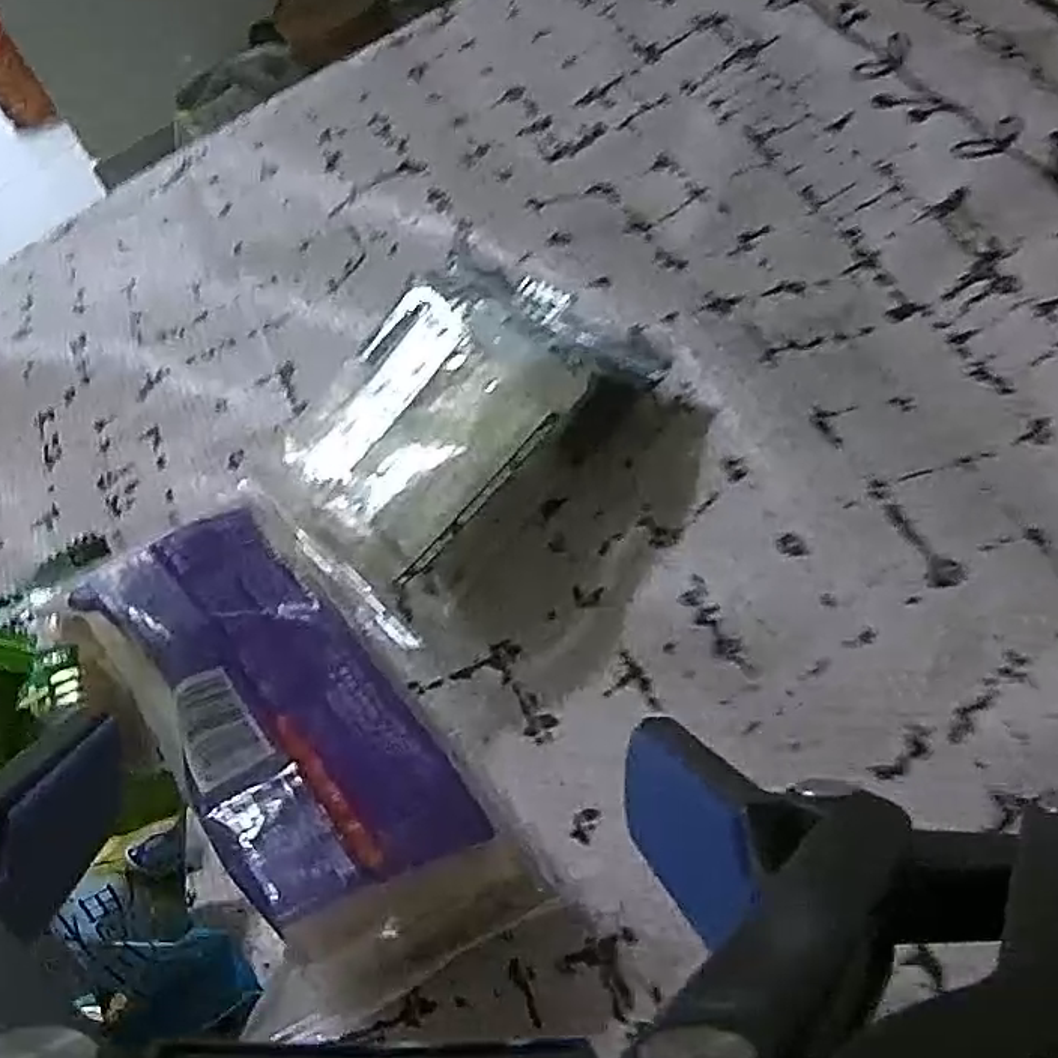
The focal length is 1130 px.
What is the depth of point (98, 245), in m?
0.392
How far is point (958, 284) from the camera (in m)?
0.226
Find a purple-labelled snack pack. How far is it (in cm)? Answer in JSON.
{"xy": [320, 785], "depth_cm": 18.7}
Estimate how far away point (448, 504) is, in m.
0.228
